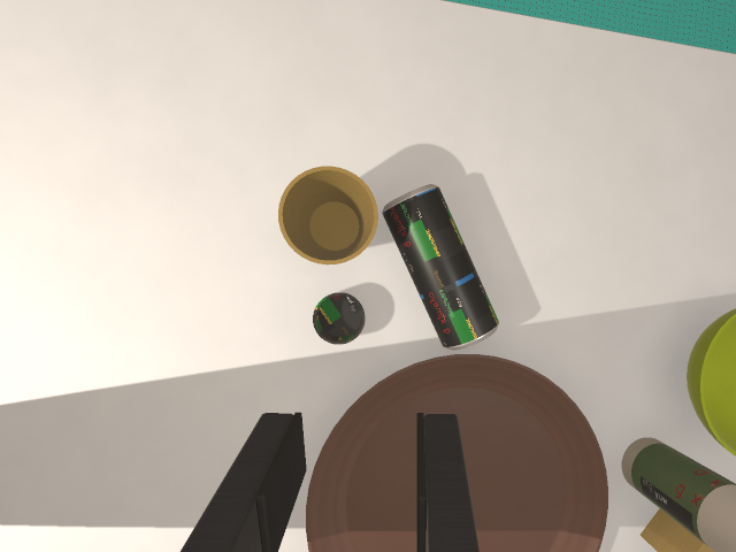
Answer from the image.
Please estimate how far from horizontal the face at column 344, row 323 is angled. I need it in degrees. 0°
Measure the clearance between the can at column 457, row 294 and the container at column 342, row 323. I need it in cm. 4.8 cm
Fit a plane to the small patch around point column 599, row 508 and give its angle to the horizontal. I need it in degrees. 31°
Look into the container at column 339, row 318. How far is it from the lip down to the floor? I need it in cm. 2.3 cm
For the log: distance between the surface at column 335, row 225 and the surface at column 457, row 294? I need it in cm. 12.5 cm
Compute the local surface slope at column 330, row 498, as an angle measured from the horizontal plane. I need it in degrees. 25°
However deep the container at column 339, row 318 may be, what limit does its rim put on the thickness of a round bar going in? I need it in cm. 4.0 cm
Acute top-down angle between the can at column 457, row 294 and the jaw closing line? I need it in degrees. 65°
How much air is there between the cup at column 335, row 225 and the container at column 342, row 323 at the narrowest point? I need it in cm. 2.9 cm
